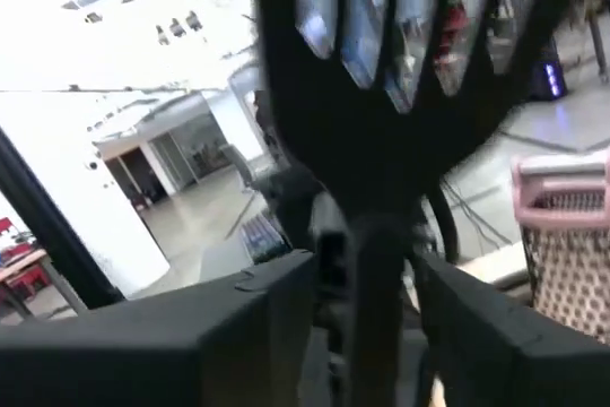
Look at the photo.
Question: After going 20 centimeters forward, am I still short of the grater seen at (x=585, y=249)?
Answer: Yes

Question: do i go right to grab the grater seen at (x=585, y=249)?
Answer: Yes

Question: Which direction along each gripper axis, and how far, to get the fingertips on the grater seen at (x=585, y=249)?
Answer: Right: 26.6 centimeters, down: 13.0 centimeters, forward: 26.0 centimeters

